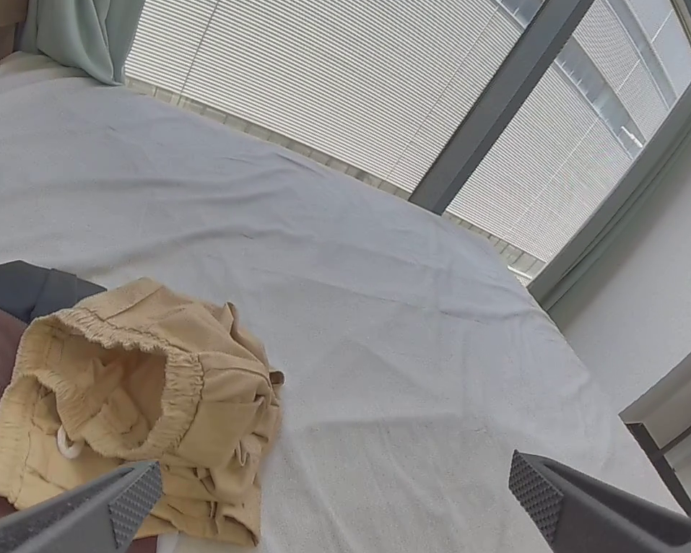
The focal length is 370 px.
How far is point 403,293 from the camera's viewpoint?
2.761 ft

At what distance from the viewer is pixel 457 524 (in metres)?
0.433

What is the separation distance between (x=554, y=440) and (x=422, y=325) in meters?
0.385

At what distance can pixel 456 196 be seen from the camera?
1604 millimetres

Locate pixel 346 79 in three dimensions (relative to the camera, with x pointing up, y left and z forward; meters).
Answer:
(0.696, -0.007, 1.233)

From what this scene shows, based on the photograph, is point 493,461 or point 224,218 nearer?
point 493,461

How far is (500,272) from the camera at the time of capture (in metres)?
1.451

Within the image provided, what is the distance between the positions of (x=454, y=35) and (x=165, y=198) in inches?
48.20

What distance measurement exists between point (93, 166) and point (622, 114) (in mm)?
2170

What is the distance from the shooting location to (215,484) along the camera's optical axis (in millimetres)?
270

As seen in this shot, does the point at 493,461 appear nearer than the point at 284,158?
Yes

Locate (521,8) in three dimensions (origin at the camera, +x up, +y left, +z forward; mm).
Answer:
(1061, -710, 1215)

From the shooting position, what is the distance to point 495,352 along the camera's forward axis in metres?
0.869

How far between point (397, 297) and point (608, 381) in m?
1.721

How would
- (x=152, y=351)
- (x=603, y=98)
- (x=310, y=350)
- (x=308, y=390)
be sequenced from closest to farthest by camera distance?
(x=152, y=351), (x=308, y=390), (x=310, y=350), (x=603, y=98)

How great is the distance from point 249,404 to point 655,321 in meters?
2.183

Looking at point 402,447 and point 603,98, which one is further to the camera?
point 603,98

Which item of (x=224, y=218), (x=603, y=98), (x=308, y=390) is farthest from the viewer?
(x=603, y=98)

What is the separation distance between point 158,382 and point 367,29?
1.275 metres

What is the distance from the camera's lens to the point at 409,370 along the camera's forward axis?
2.074 feet

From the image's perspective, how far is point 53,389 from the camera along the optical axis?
23.4 cm

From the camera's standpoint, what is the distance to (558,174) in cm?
168.0

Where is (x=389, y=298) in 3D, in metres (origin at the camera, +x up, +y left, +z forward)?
(-0.046, -0.093, 0.790)
